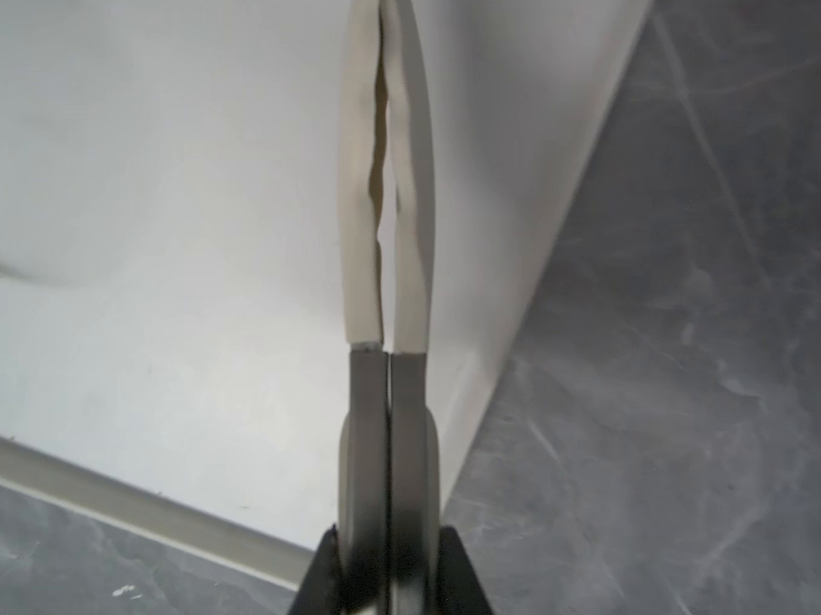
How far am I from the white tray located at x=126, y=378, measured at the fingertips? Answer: I estimate 12.8cm.
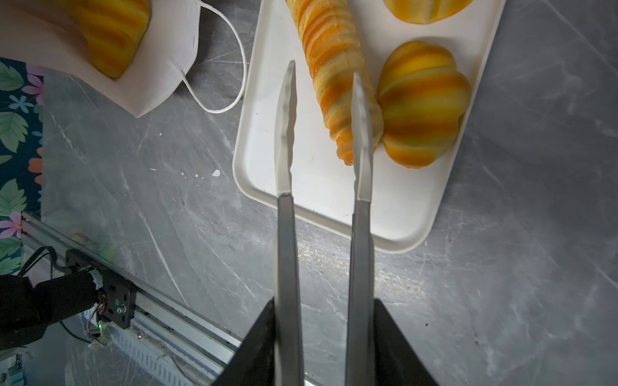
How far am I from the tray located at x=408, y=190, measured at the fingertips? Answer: I estimate 14.0cm.
